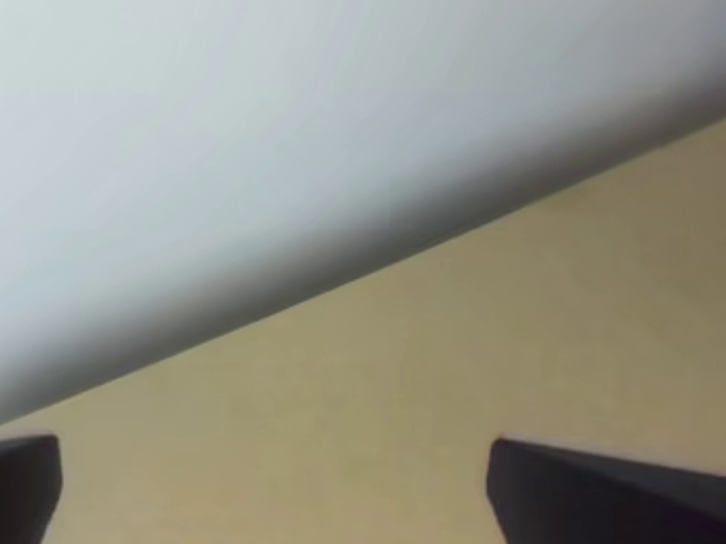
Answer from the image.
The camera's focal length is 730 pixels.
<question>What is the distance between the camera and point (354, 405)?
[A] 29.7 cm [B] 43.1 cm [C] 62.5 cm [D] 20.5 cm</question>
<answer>[B]</answer>
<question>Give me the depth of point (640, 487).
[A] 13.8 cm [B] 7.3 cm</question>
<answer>[B]</answer>
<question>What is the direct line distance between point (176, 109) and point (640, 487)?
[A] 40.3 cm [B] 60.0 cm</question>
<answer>[B]</answer>
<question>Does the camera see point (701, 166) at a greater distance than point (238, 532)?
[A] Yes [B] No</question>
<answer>[A]</answer>
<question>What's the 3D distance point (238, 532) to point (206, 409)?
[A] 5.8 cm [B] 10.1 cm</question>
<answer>[B]</answer>
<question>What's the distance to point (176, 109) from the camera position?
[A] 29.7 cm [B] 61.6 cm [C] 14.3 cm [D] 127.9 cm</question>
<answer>[B]</answer>
